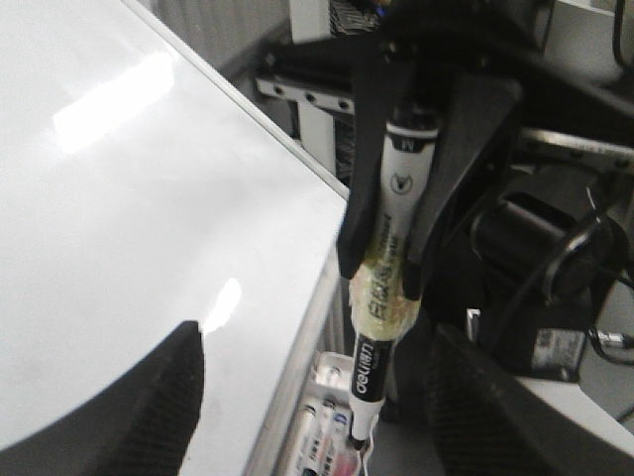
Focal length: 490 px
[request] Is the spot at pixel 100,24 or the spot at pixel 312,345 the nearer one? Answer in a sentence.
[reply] The spot at pixel 312,345 is nearer the lens.
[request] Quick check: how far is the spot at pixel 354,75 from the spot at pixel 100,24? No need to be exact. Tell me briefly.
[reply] Straight line: 14 inches.
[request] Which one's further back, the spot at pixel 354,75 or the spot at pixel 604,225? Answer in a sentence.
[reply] I'd go with the spot at pixel 604,225.
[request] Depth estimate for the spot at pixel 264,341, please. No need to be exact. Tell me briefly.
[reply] Maybe 14 inches.
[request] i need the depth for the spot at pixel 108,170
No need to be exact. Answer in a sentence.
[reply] It's 14 inches away.
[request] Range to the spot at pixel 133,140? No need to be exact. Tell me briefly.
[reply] Depth: 15 inches.
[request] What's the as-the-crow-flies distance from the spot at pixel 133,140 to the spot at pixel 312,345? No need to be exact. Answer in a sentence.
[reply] That's roughly 8 inches.
